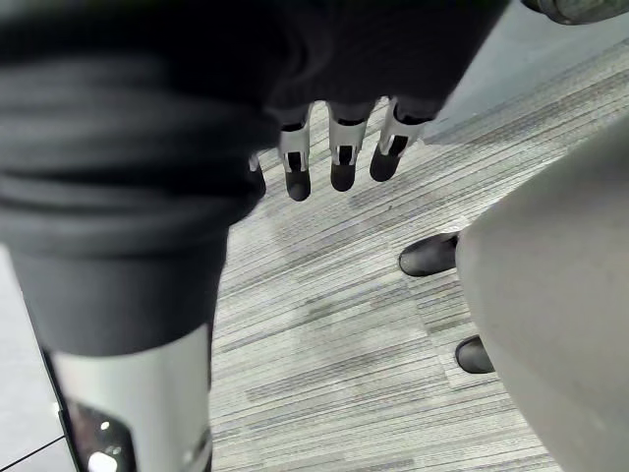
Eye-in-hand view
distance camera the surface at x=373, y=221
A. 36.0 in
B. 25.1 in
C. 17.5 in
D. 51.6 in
B.
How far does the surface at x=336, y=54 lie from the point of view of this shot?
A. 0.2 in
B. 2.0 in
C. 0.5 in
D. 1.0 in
B.
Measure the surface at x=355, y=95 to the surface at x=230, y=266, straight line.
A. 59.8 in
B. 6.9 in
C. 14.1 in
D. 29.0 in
D.
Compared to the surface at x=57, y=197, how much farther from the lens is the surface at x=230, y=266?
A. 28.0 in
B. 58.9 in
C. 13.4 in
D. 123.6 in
A.
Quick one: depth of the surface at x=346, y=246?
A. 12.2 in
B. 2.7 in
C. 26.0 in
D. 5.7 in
C.
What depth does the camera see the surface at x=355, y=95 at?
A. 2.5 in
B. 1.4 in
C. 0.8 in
A.
